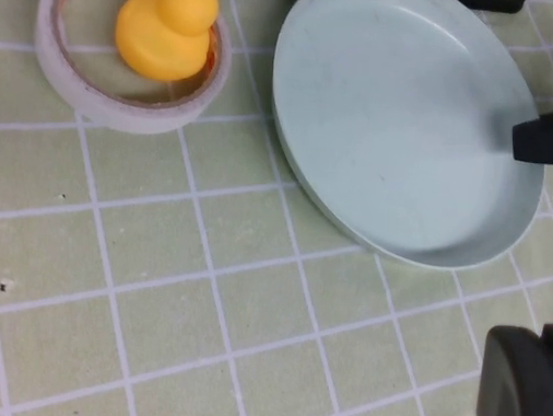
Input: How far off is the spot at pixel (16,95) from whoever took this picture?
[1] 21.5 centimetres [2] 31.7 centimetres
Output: 2
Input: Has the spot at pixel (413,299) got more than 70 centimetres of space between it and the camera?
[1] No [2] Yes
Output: 1
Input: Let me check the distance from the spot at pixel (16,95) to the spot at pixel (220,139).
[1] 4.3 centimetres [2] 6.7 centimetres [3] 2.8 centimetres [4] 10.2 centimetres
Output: 4
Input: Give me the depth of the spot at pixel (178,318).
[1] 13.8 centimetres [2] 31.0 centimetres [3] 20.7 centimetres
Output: 2
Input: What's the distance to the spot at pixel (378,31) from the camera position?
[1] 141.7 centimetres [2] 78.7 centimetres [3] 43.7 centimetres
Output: 3
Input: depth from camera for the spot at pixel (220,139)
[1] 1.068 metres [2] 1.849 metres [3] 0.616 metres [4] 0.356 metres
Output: 4
